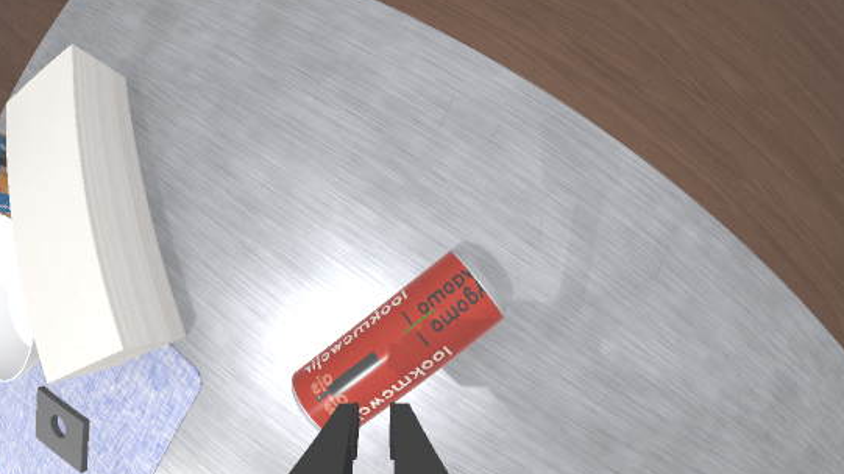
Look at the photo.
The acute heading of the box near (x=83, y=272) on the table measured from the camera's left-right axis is 68 degrees.
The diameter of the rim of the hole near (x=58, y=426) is 0.9 inches.
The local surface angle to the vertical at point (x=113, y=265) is 0 degrees.
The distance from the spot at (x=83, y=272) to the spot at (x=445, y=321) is 9.1 inches.
